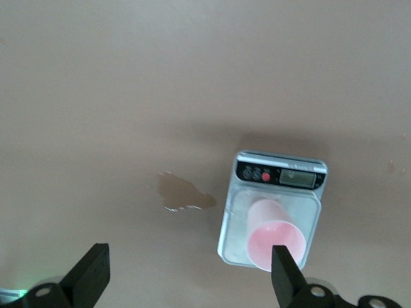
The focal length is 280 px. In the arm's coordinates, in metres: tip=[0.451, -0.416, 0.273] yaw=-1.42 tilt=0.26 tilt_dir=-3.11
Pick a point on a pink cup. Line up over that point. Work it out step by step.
Pink cup: at (274, 236)
Where the gripper would land: (207, 125)
Error right in the picture ≈ 0.088 m
Error up in the picture ≈ -0.114 m
Picture right, in the arm's axes = (cos(yaw), sin(yaw)) = (cos(-1.42), sin(-1.42)) = (0.150, -0.989)
Picture up, in the arm's axes = (-sin(yaw), cos(yaw)) = (0.989, 0.150)
Move = error right × picture right + error up × picture up = 0.088 × (0.150, -0.989) + (-0.114) × (0.989, 0.150) = (-0.100, -0.104) m
Goal = tip + move = (0.451, -0.416) + (-0.100, -0.104) = (0.351, -0.520) m
Length of the move = √((-0.100)² + (-0.104)²) = 0.144 m
Lined up before moving (within 0.02 m)? 0.144 ≥ 0.02, so no
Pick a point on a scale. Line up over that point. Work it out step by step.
Scale: at (238, 218)
Where the gripper would land: (207, 125)
Error right in the picture ≈ 0.048 m
Error up in the picture ≈ -0.140 m
Picture right, in the arm's axes = (cos(yaw), sin(yaw)) = (cos(-1.42), sin(-1.42)) = (0.150, -0.989)
Picture up, in the arm's axes = (-sin(yaw), cos(yaw)) = (0.989, 0.150)
Move = error right × picture right + error up × picture up = 0.048 × (0.150, -0.989) + (-0.140) × (0.989, 0.150) = (-0.131, -0.068) m
Goal = tip + move = (0.451, -0.416) + (-0.131, -0.068) = (0.320, -0.484) m
Length of the move = √((-0.131)² + (-0.068)²) = 0.148 m
Lined up before moving (within 0.02 m)? 0.148 ≥ 0.02, so no
